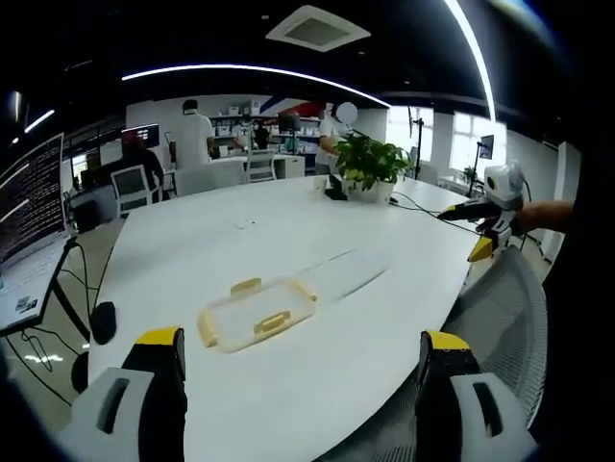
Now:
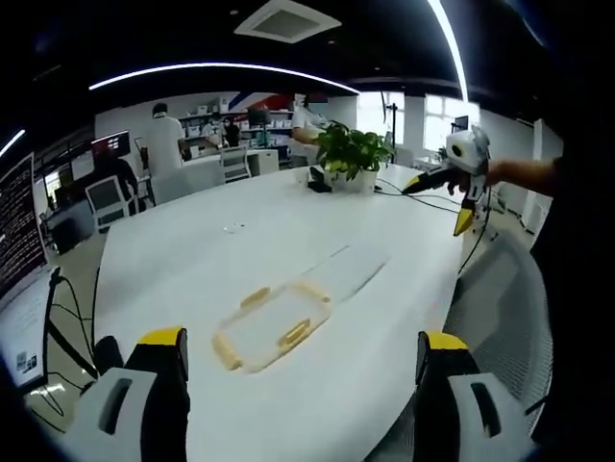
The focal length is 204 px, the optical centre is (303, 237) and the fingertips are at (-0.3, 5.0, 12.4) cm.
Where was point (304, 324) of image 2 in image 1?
[282, 315]
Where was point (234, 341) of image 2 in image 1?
[219, 323]
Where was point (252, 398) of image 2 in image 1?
[220, 375]
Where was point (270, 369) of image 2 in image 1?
[246, 351]
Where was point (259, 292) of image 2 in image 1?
[250, 281]
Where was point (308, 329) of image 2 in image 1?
[289, 321]
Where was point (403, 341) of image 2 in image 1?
[389, 345]
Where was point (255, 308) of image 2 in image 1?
[244, 296]
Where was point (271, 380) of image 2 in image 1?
[245, 361]
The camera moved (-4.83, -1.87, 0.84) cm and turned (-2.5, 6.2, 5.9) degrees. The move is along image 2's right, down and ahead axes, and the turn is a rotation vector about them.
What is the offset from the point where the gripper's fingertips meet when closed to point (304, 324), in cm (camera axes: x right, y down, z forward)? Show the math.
Same point in image 1: (282, 315)
Lens distortion: small
Corrected for the turn = (282, 315) rotated by (2.5, -6.2, -5.9) degrees = (268, 309)
Disparity in x = 268 - 304 = -36 px
Pixels from centre = 268 - 303 = -35 px
Depth = (focal length * move right - pixels from centre * move ahead) / disparity = (204 * (-4.83) - (-35) * 0.84) / (-36) = (-985.32 - (-29.4)) / (-36) = -955.92 / (-36) = 26.6 cm
Right of the camera: about 0.0 cm
Down from the camera: about 12.1 cm
From the fingertips = (right, down, depth) - fingertips = (0.0, 12.1, 26.6) - (-0.3, 5.0, 12.4) = (0.3, 7.1, 14.2) cm
Between the fingers? no
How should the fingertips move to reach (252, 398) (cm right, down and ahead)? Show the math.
Same point in image 1: (220, 375)
Lens distortion: too large to triangulate
Estimated depth: about 19.3 cm
Right of the camera: about -6.6 cm
Down from the camera: about 20.5 cm
From the fingertips = (right, down, depth) - fingertips = (-6.6, 20.5, 19.3) - (-0.3, 5.0, 12.4) = (-6.3, 15.5, 6.9) cm
Between the fingers? no
